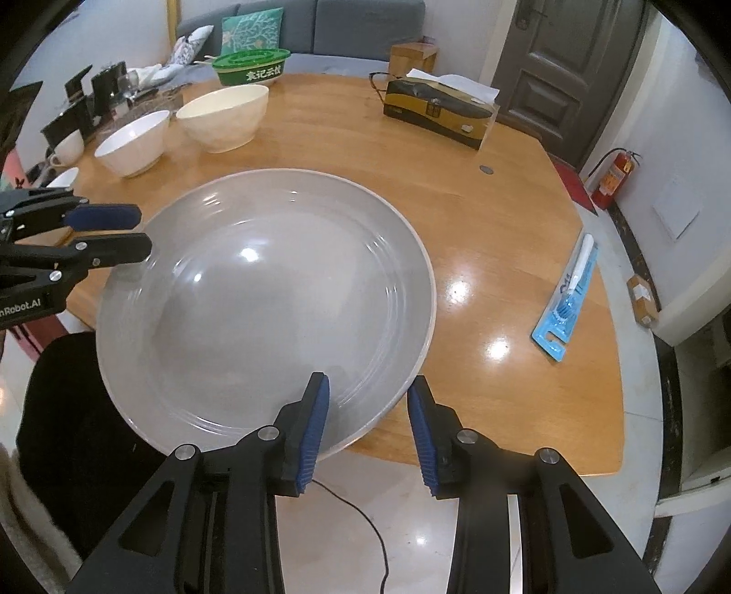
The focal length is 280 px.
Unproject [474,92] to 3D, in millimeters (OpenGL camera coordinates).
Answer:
(167, 334, -307)

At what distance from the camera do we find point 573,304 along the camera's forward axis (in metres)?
0.201

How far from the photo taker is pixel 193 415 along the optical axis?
0.392ft

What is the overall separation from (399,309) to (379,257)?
0.039 metres

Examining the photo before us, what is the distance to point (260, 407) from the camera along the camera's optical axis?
13.0 centimetres

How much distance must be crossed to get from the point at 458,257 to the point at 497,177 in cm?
18.0

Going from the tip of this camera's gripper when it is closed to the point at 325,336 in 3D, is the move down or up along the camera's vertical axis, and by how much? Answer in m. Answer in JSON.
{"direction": "up", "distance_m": 0.022}

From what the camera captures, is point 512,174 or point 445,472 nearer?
point 445,472

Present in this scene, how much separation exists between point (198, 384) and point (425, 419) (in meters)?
0.122

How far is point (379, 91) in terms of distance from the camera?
443 millimetres

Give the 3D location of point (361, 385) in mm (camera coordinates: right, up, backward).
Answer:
(-2, -36, -132)

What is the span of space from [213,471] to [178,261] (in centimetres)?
16.1

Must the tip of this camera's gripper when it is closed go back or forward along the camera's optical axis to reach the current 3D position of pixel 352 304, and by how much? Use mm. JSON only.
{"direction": "forward", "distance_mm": 33}

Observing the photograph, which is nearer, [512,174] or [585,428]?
[585,428]

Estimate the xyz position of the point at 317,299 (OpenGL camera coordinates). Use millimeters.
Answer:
(-28, 7, -168)

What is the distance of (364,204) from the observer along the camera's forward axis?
0.180 m

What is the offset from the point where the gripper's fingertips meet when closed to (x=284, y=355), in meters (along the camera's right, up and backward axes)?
(-0.046, 0.012, -0.021)

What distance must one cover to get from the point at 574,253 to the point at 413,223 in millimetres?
198

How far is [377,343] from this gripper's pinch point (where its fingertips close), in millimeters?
26

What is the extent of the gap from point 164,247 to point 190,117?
0.179m

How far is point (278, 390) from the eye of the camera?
0.137 metres

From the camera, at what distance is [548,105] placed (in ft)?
4.063

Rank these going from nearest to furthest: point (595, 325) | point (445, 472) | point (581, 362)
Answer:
point (445, 472)
point (581, 362)
point (595, 325)

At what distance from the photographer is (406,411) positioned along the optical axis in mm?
158

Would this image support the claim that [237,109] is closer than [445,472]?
No

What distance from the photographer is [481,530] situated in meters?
0.041

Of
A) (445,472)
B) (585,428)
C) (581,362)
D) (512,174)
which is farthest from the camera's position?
(512,174)
